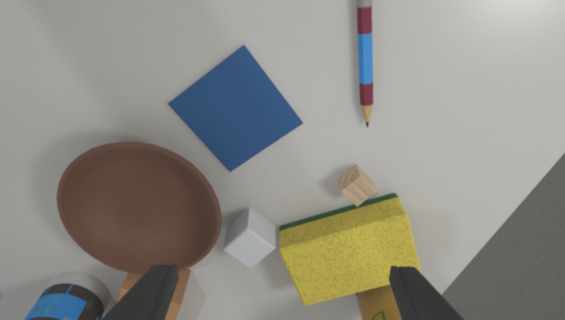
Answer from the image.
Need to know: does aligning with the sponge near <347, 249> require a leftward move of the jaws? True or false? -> False
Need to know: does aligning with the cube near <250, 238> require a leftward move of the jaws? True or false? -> True
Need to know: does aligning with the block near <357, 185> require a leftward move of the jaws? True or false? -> False
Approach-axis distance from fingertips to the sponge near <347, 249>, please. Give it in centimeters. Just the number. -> 14.4
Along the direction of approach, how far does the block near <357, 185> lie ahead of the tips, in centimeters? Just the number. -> 15.6
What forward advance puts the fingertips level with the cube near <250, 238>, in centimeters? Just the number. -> 14.6
